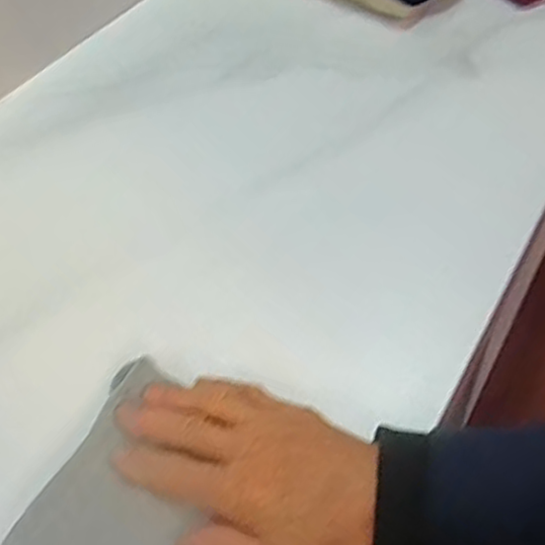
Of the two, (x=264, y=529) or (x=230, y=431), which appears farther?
(x=230, y=431)

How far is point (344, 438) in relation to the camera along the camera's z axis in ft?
1.279

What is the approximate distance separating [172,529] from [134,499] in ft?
0.090

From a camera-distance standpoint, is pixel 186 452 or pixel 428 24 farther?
pixel 428 24

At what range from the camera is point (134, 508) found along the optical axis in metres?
0.379

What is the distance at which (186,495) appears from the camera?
378 mm

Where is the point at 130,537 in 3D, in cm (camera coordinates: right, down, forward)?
(-7.3, 13.5, 37.1)

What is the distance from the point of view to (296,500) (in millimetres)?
353

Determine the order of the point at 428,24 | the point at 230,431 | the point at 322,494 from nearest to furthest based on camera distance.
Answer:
the point at 322,494, the point at 230,431, the point at 428,24

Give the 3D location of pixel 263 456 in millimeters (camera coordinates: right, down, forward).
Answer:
(-5, 94, 368)

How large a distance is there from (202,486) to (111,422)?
7.5 centimetres

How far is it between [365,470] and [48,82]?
1.565 feet

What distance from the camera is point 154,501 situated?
0.380 meters

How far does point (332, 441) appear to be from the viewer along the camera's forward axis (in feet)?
1.242

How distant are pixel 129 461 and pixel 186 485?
0.124 ft

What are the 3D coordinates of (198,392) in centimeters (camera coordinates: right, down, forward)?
(-4.3, 6.9, 41.2)

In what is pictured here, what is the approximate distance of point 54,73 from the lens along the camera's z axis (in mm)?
649

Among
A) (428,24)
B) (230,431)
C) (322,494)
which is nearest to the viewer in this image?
(322,494)

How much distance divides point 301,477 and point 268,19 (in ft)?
1.643

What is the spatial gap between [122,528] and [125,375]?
9.5 centimetres

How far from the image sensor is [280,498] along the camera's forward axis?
0.356 metres

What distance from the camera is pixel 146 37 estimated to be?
2.271 feet
